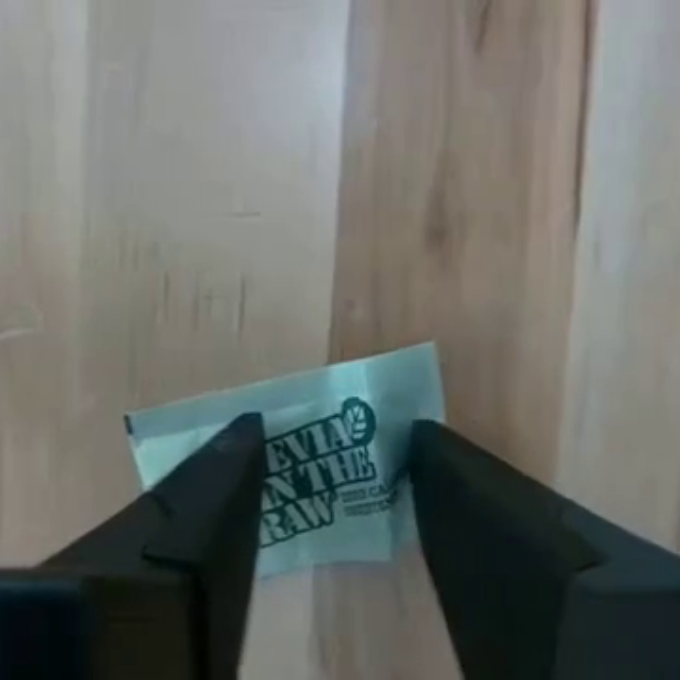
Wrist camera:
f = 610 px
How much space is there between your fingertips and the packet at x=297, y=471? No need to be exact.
Close to 1 cm.
